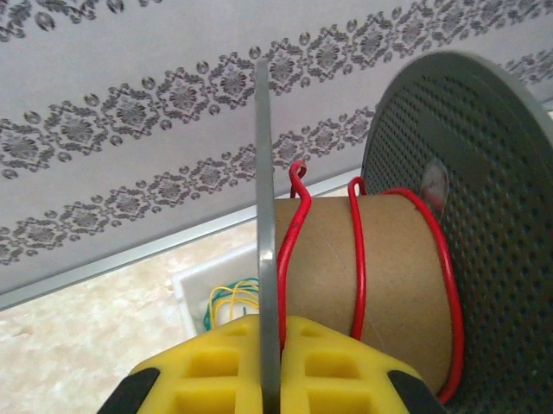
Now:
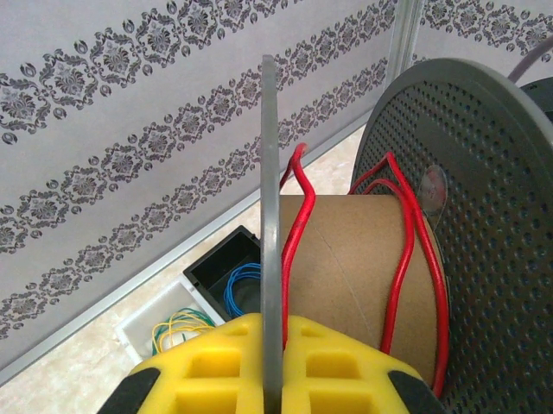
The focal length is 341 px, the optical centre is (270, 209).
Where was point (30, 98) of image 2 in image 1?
out of view
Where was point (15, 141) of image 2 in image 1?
[119, 10]
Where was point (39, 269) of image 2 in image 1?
[109, 182]
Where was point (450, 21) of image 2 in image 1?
out of view
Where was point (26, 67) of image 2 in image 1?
out of view
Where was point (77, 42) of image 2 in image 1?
out of view
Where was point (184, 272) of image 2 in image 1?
hidden
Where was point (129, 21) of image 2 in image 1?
out of view
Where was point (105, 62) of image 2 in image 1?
out of view
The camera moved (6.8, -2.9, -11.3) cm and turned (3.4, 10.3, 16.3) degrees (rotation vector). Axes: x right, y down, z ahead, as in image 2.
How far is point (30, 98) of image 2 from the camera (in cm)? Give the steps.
Match in image 1: out of view, so can't triangulate
Depth ~ 37.4 cm
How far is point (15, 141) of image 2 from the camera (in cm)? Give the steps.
Match in image 1: (119, 10)
Lens distortion: small
Corrected for the turn = (119, 10) rotated by (-3.4, -10.3, -16.3) degrees = (-9, 78)
Parallax in y = 78 - 141 = -63 px
Pixels from centre = 78 - 209 = -131 px
Depth = (focal length * move down - pixels from centre * move ahead) / parallax = (341 * (-2.9) - (-131) * (-11.3)) / (-63) = (-988.9 - 1480.3) / (-63) = -2469.2 / (-63) = 39.2 cm
